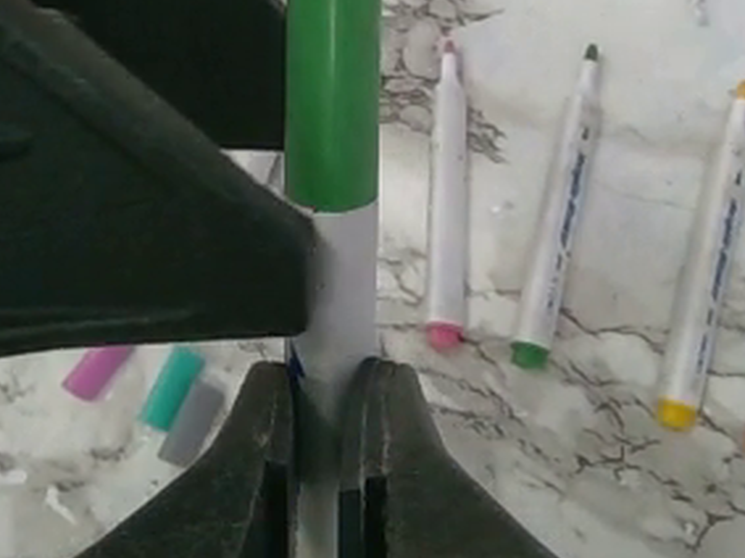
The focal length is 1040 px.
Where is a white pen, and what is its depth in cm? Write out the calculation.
Pixel: (714, 227)
Edges: (671, 428), (744, 83)
Size in the image = √((744 − 671)² + (428 − 83)²) = 353 px
Real size ≈ 11.2 cm
Distance = focal length × real size ÷ size in the image = 1040 × 11.2 ÷ 353 = 33.0 cm
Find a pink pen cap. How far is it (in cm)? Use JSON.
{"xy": [90, 377], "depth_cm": 39.2}
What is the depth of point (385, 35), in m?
0.392
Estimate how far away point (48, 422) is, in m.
0.401
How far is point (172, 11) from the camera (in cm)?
18.2
